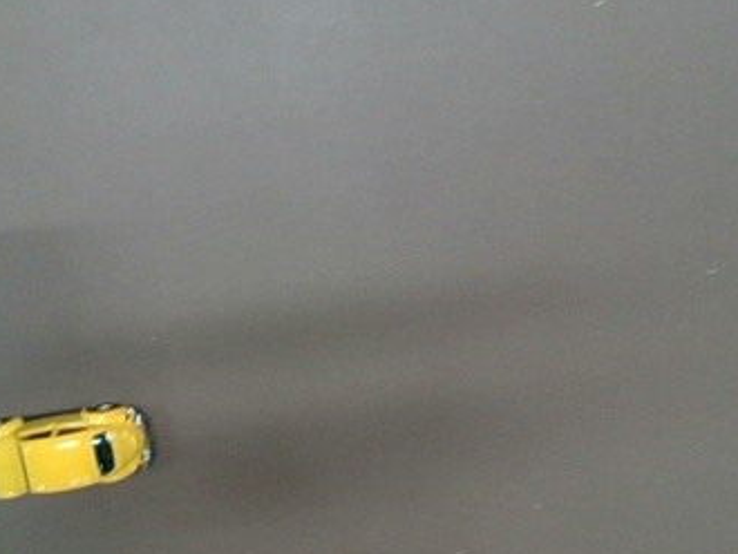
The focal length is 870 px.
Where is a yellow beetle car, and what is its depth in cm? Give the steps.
Location: (81, 447)
Opposite edges: (57, 415), (66, 490)
Span in the image = sqrt((66 - 57)**2 + (490 - 415)**2) = 76 px
Actual span ~ 4.6 cm
Distance from the camera = focal length * actual span / span in the image = 870 * 4.6 / 76 = 52.7 cm
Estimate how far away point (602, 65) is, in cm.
50.0
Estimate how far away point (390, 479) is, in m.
0.554
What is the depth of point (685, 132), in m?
0.507
